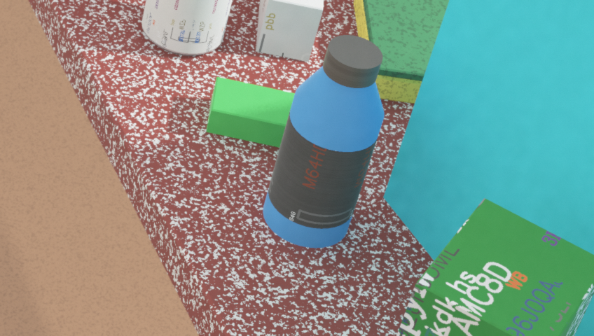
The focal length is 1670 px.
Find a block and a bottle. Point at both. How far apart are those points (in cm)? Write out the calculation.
Block: pixel (249, 112), depth ≈ 100.0 cm
Bottle: pixel (326, 146), depth ≈ 90.1 cm
Offset across the image ≈ 5.0 cm
Depth offset = 100.0 - 90.1 = 9.9 cm
Total distance = √(offset across the image² + depth offset²) = √(5.0² + 9.9²) = 11.1 cm
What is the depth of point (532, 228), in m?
0.78
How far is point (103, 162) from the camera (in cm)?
225.3
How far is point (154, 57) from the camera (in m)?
1.05
